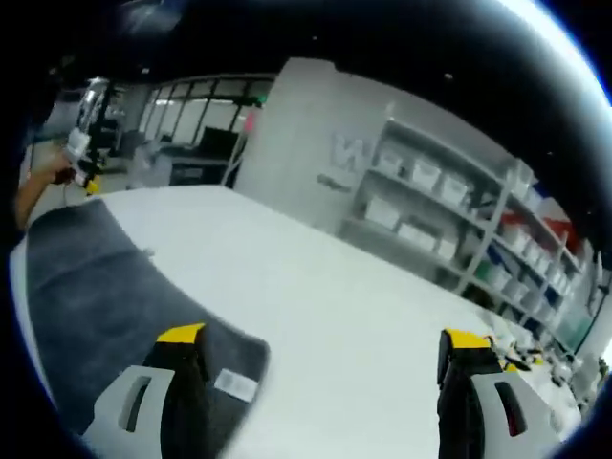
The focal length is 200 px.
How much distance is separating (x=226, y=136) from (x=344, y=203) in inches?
99.32

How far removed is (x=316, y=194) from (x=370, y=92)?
1.639m

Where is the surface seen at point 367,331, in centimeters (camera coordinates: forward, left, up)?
(39.8, -10.6, -20.3)

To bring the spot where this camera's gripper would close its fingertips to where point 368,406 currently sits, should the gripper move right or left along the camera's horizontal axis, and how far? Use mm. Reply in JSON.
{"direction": "right", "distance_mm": 63}

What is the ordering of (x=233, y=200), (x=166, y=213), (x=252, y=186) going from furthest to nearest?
(x=252, y=186) → (x=233, y=200) → (x=166, y=213)

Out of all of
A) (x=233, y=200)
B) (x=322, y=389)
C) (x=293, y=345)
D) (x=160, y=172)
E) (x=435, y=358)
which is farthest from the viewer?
(x=160, y=172)

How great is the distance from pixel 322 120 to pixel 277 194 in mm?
1183

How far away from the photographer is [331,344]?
32.9cm

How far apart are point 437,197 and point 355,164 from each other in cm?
113.6

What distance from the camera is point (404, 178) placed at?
1.879m

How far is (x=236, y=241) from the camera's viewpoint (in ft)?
1.809

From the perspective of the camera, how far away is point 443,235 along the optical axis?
230.9 cm

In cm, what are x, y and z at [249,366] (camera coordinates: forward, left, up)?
(21.7, 9.2, -17.0)

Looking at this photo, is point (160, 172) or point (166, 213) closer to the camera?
point (166, 213)

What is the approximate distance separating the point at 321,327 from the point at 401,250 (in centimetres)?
229.6

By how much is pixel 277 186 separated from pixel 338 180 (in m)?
0.826

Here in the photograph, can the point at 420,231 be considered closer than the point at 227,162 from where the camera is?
Yes

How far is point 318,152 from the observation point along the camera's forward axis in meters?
2.482

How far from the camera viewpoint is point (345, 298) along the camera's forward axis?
494mm

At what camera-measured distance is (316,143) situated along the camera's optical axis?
245.9 centimetres

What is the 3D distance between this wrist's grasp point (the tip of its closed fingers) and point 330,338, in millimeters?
252

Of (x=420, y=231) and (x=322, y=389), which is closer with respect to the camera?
(x=322, y=389)

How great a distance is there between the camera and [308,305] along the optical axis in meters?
0.416

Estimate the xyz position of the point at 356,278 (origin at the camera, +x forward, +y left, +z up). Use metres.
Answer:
(0.628, -0.119, -0.130)

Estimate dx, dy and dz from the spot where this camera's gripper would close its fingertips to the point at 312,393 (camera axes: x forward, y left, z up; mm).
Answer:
(93, 20, -161)

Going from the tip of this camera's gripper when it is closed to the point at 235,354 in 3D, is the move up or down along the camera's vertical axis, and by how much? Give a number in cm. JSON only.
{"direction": "down", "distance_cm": 10.8}

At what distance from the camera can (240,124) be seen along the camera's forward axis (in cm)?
316.4
